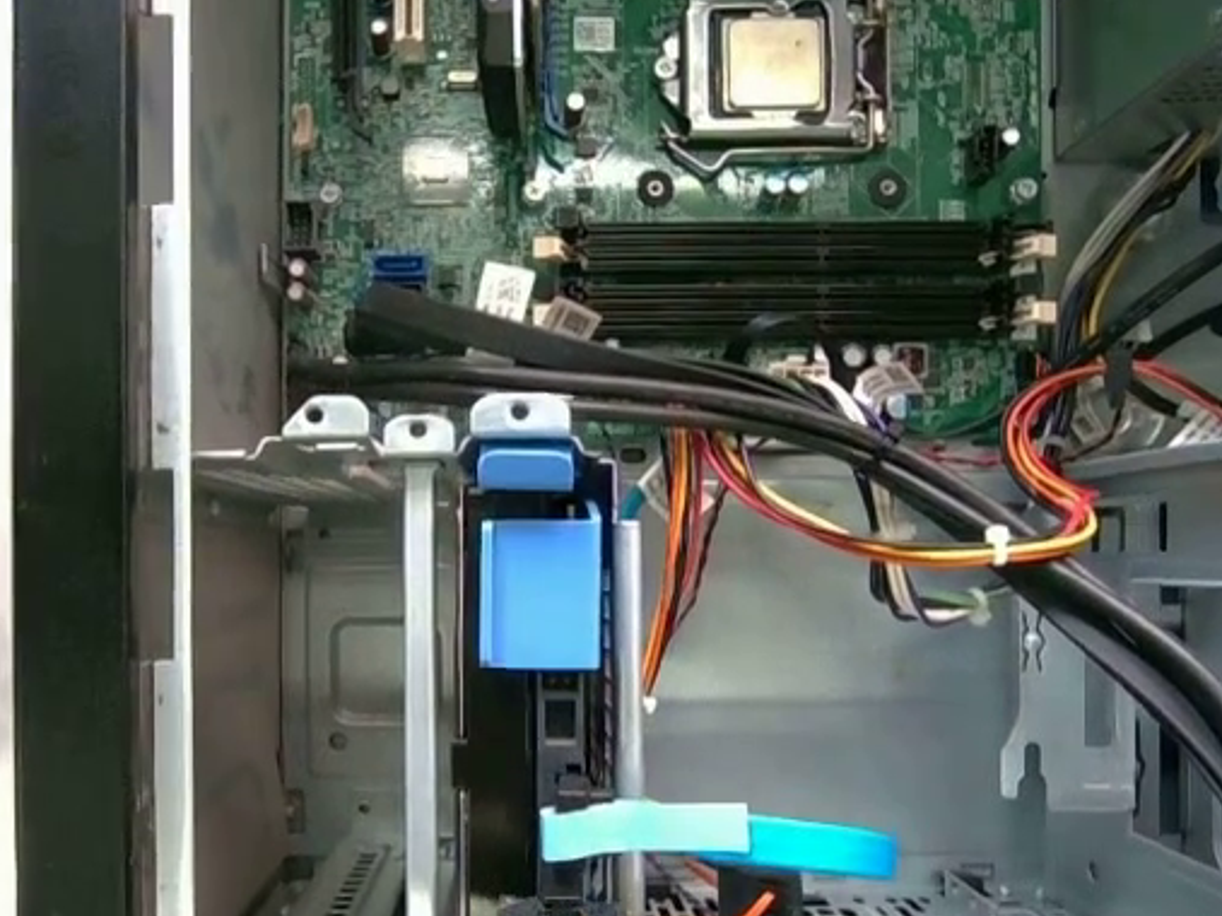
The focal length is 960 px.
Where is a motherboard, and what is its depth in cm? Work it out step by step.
Location: (685, 155)
Edge pixels: (288, 204), (1040, 204)
Size in pixels = 1040 - 288 = 752 px
Physical size ≈ 24.1 cm
Depth = focal length × physical size / size in pixels = 960 × 24.1 / 752 = 30.8 cm
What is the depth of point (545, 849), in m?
0.174
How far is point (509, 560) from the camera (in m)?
0.167
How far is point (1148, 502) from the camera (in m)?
0.257
